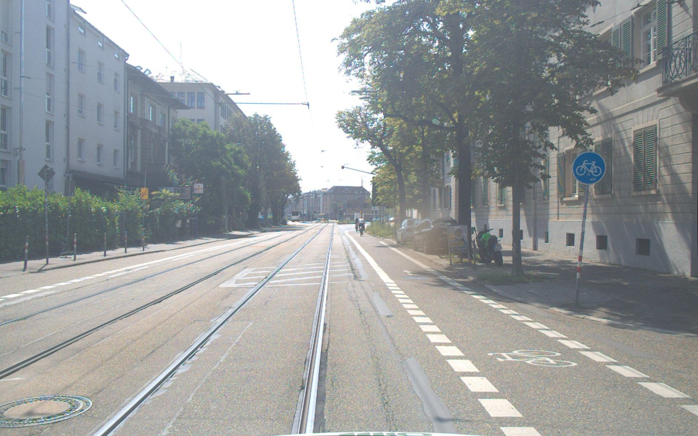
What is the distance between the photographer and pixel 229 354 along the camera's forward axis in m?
6.70

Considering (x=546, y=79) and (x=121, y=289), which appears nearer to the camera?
(x=121, y=289)

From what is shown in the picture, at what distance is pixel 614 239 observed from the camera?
725 inches

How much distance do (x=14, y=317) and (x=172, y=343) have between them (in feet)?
11.9

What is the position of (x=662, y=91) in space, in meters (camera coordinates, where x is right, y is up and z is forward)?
(7.49, 2.86, 14.27)

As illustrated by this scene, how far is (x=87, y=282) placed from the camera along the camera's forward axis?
46.6ft

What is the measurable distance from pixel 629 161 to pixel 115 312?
584 inches

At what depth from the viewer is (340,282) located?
14125 mm

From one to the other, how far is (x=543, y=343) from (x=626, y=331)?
2141 mm

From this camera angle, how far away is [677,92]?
13908 millimetres

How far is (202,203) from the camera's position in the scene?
5081 centimetres

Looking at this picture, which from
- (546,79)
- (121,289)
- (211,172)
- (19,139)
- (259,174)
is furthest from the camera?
(259,174)

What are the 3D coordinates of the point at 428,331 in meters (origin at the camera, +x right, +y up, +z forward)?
(1.02, -1.55, 8.17)

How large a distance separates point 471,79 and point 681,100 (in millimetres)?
5433

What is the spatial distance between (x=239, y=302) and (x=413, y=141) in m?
20.8

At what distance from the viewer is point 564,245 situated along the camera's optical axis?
22.4 metres

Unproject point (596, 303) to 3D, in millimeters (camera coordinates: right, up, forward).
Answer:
(4710, -1644, 11415)

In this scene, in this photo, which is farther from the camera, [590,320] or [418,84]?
[418,84]

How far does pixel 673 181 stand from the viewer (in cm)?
1527

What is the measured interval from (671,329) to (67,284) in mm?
12374

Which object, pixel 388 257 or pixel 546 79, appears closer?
pixel 546 79

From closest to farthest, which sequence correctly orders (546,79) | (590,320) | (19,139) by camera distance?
1. (590,320)
2. (546,79)
3. (19,139)

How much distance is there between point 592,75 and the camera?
12637 mm
